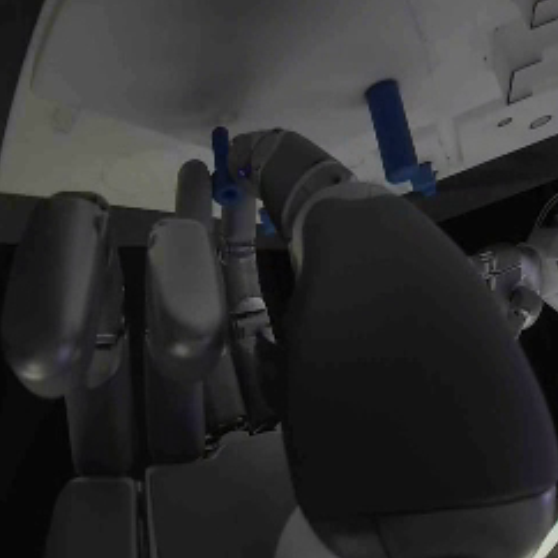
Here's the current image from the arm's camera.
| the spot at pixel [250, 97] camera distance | 12 cm |
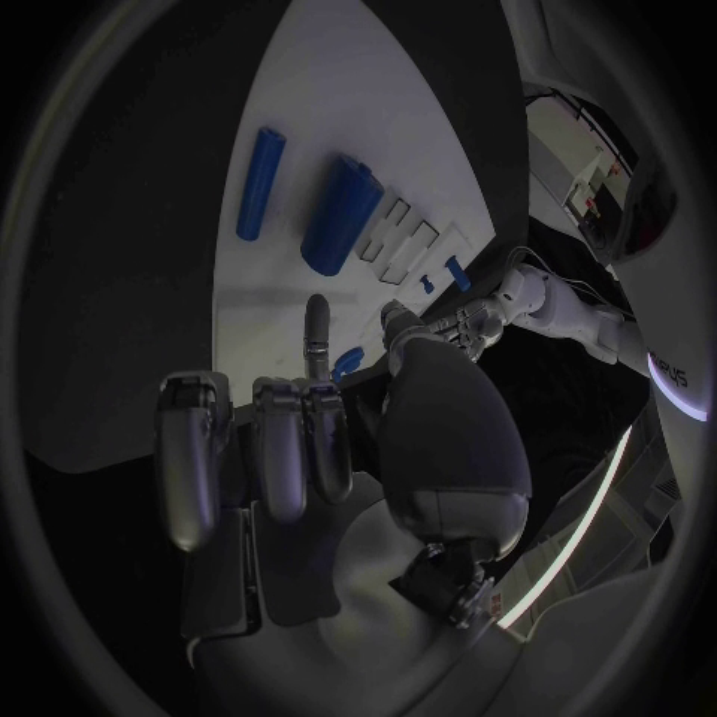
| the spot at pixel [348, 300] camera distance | 23 cm |
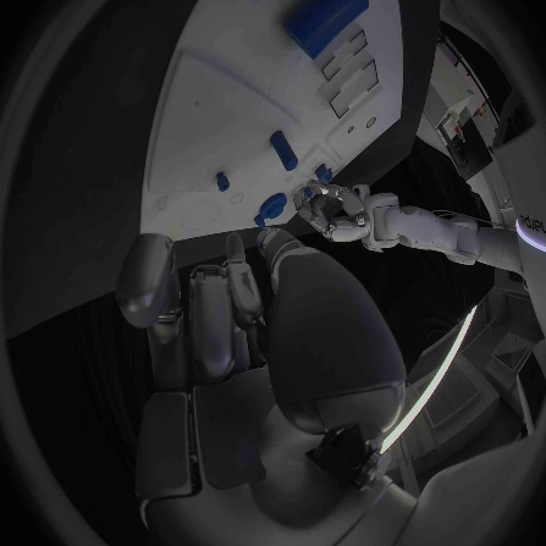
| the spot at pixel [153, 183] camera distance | 12 cm |
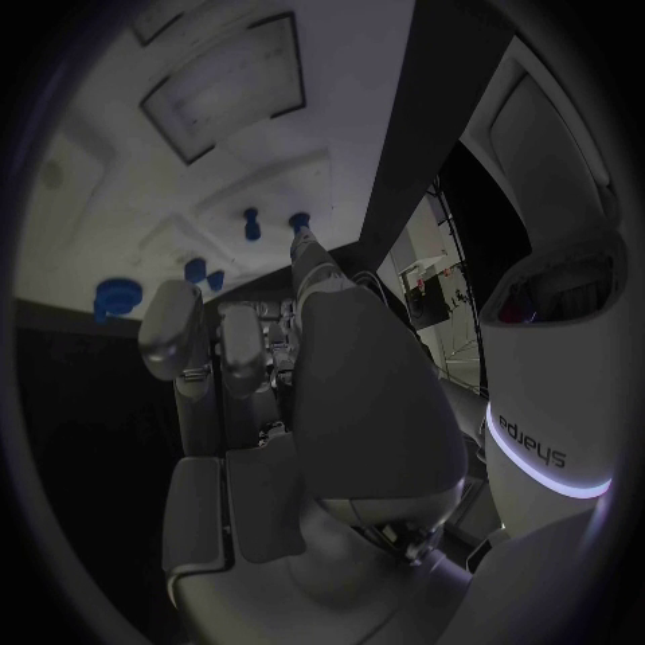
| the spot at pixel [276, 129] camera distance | 8 cm |
